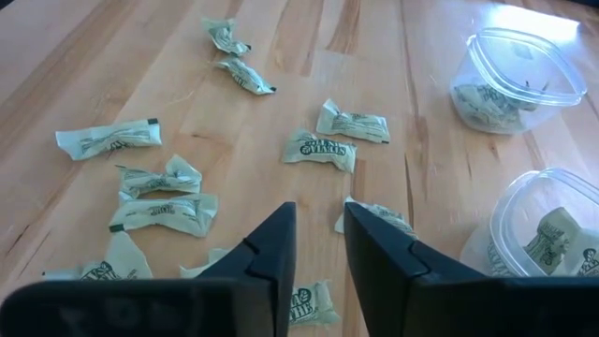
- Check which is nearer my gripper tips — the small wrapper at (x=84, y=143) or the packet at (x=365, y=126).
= packet
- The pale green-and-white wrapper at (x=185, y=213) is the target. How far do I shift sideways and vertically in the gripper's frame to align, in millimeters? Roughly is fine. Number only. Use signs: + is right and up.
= -76, -33
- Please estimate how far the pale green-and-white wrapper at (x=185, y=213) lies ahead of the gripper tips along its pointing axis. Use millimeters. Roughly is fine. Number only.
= 61
